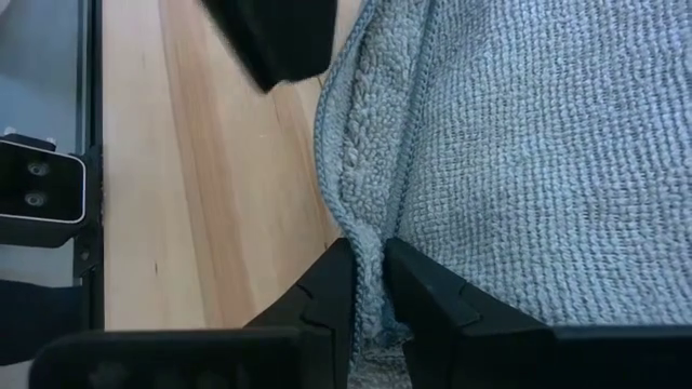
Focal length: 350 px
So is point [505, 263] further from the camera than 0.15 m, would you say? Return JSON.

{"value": false}

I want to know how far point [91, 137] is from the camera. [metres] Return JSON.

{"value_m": 0.230}

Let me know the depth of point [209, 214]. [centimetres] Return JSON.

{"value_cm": 15.8}

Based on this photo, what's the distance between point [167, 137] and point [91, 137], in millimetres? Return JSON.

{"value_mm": 83}

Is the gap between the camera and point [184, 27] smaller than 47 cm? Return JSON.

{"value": true}

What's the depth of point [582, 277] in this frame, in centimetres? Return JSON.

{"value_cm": 8.3}

